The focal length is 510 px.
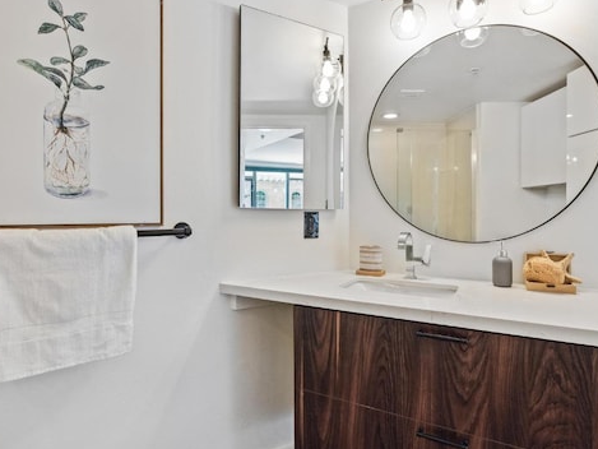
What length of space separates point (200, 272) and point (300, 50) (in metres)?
1.10

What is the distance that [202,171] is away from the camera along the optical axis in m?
2.04

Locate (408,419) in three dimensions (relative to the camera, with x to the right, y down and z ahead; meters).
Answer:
(0.34, 0.60, 1.57)

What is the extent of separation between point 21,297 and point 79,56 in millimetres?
802

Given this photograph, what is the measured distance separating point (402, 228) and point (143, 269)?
1189 mm

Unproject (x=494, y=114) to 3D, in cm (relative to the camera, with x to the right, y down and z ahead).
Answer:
(82, -46, 211)

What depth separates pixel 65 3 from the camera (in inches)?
65.1

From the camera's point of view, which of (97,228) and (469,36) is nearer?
(97,228)

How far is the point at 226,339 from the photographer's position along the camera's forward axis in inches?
84.0

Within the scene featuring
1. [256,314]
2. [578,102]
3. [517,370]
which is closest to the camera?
[517,370]

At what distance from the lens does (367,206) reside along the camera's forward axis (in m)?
2.52

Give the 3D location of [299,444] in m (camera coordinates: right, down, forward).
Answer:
(0.00, 0.81, 1.87)

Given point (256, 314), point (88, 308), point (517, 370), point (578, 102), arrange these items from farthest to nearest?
point (256, 314), point (578, 102), point (88, 308), point (517, 370)

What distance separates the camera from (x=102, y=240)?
163 cm

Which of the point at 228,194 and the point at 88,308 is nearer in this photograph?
the point at 88,308

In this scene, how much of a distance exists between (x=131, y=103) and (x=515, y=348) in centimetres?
148

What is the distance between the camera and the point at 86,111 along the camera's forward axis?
5.60 ft

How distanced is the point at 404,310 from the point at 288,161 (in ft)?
3.16

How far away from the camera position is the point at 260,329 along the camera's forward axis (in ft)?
7.38

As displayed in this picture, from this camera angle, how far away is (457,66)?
219 cm

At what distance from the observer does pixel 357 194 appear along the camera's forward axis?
8.38ft

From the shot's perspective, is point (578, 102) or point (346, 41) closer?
point (578, 102)

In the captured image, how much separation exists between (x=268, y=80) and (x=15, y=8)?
0.98 metres
